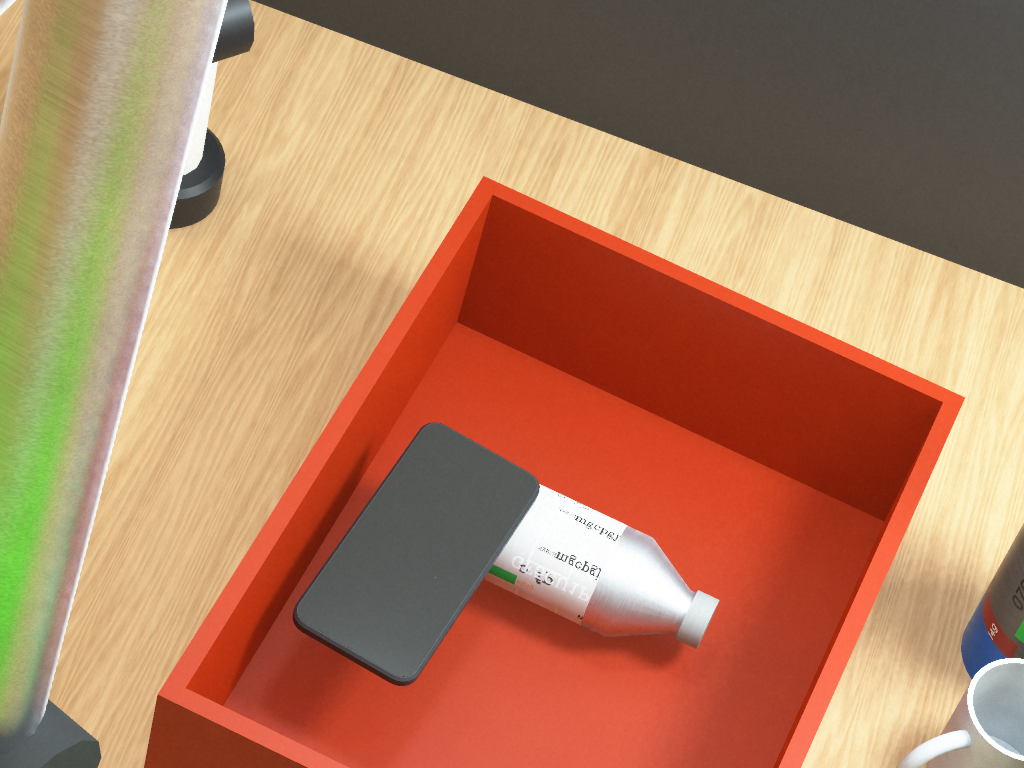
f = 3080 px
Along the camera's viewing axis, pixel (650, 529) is 1.78 m out.
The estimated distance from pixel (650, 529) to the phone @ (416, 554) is 0.18 m.
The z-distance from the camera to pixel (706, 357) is 1.77 m.
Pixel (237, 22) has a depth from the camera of 1.74 m.
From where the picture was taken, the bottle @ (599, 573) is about 1.68 m away.
